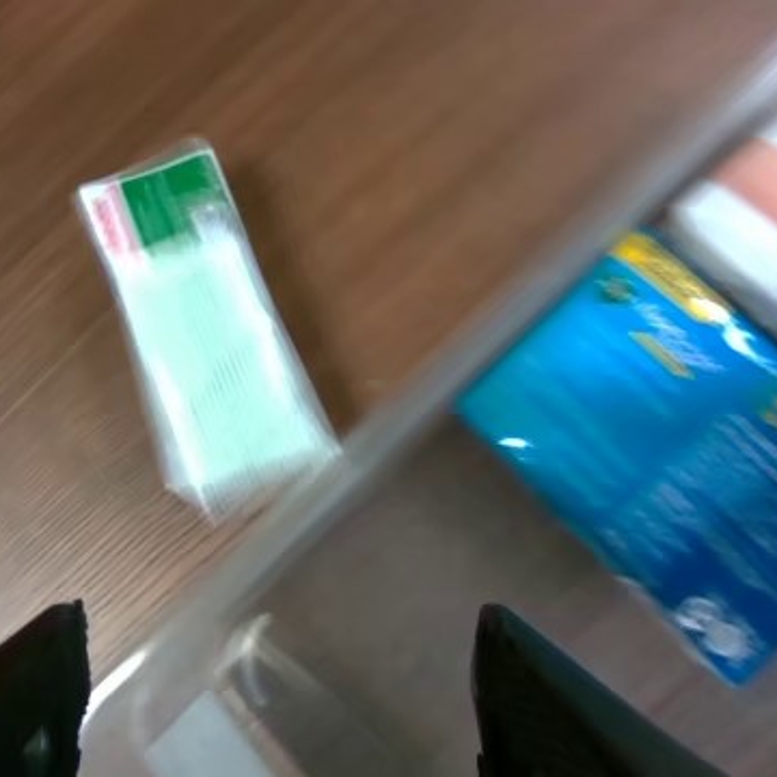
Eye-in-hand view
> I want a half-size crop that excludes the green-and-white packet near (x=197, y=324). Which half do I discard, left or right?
left
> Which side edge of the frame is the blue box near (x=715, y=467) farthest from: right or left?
left
